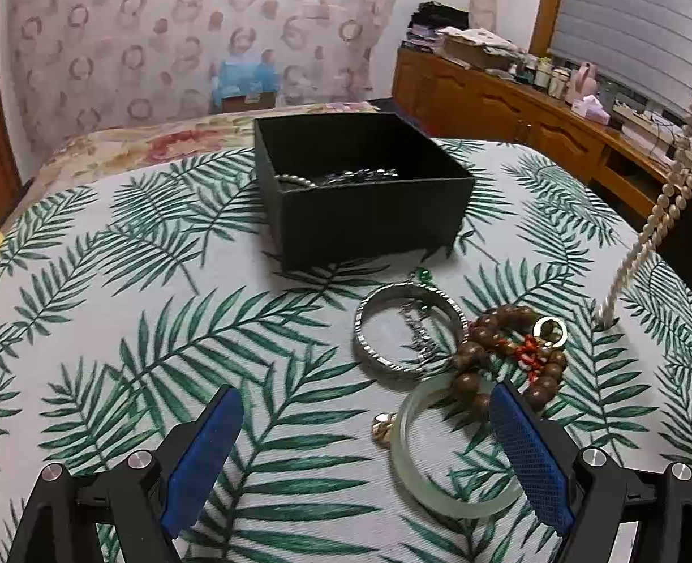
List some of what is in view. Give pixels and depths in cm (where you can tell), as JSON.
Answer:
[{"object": "black box", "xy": [361, 190], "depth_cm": 18.5}, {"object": "wooden bead bracelet", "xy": [487, 354]}, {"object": "silver bangle", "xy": [407, 330]}, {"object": "palm-leaf tablecloth", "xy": [141, 304], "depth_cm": 18.5}, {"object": "pale green bangle", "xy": [453, 451]}, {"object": "pearl necklace", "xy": [675, 173]}]

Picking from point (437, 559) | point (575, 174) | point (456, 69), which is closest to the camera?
point (437, 559)

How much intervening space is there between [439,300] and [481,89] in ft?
5.494

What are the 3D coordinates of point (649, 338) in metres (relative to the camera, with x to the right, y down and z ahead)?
(0.242, 0.044, 0.196)

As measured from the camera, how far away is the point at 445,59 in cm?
159.6

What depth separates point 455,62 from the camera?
1.527m

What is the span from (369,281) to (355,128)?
15.0cm

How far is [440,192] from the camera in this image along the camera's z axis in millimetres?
205

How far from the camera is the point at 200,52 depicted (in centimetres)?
151.0

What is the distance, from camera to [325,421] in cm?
14.8

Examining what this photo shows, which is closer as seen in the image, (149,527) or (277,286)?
(149,527)

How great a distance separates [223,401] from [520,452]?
0.092 meters

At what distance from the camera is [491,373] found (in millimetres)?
171

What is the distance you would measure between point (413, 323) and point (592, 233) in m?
0.252

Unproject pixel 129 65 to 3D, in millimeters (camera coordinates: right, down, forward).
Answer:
(-1200, -1176, 1352)

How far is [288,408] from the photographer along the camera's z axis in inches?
5.93

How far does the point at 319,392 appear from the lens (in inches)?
6.22

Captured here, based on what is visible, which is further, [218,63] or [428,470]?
[218,63]
